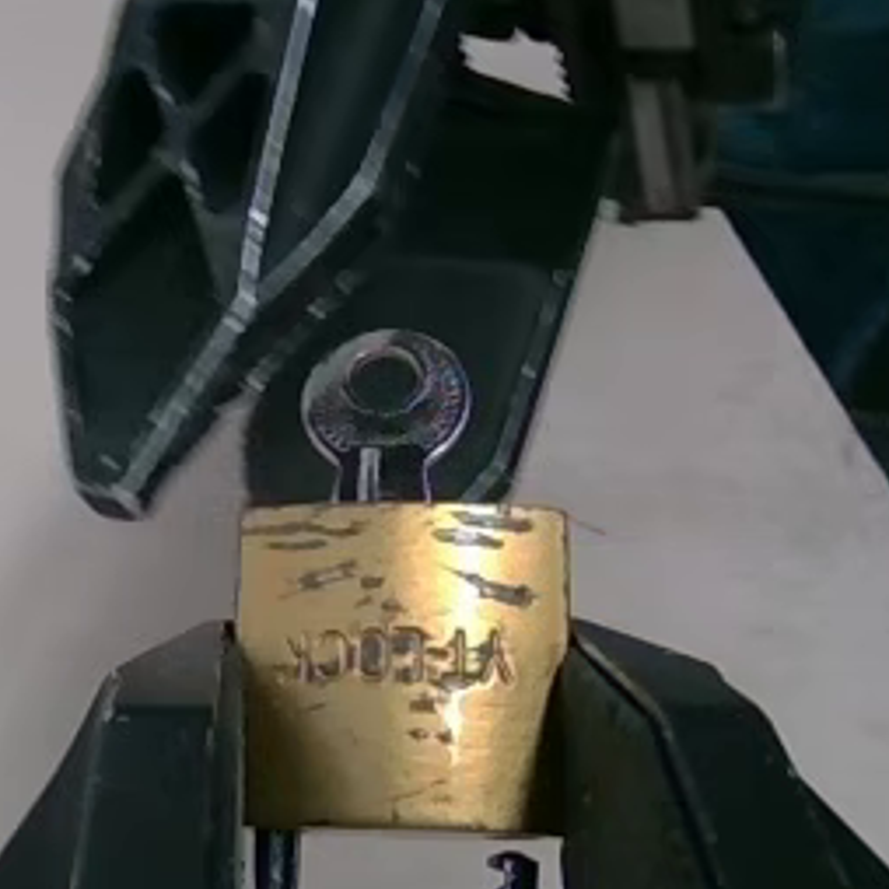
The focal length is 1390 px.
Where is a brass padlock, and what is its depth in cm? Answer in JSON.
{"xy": [397, 663], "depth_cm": 9.6}
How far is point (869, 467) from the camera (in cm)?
29.5
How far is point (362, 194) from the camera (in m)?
0.095
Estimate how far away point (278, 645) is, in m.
0.098
